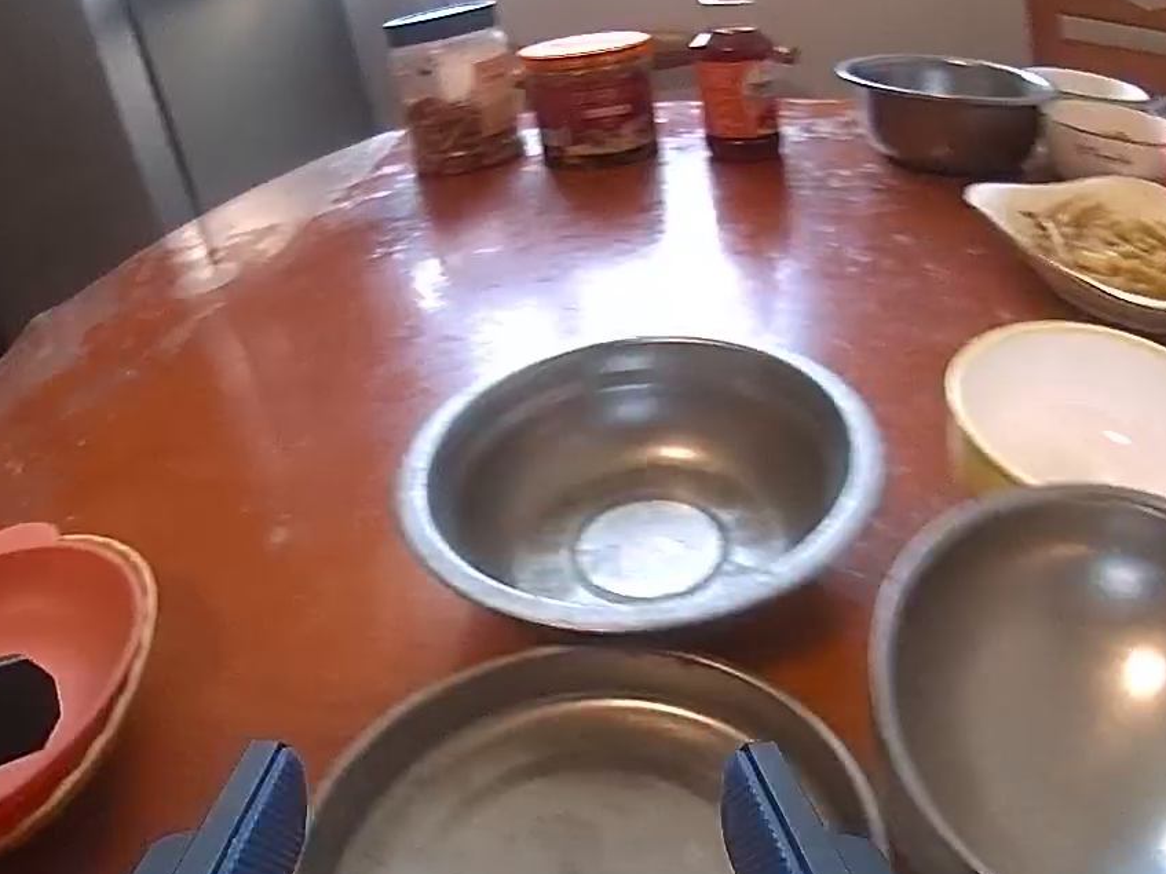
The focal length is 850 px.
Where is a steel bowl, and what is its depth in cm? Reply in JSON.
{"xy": [624, 485], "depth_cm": 30.6}
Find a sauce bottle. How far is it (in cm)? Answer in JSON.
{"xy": [731, 57], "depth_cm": 51.9}
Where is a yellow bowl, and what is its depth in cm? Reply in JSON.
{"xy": [1045, 398], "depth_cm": 25.9}
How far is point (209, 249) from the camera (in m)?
0.643
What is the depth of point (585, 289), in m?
0.441
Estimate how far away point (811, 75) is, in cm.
122.9
